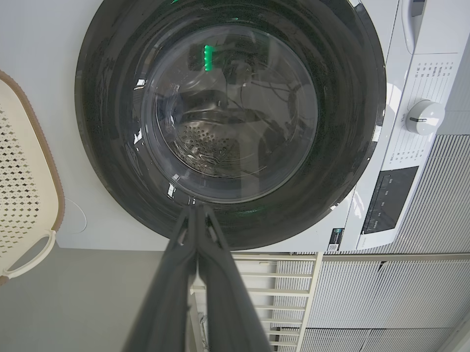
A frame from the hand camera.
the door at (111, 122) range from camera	14 inches
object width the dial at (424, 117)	2 inches
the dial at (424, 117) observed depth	13 inches
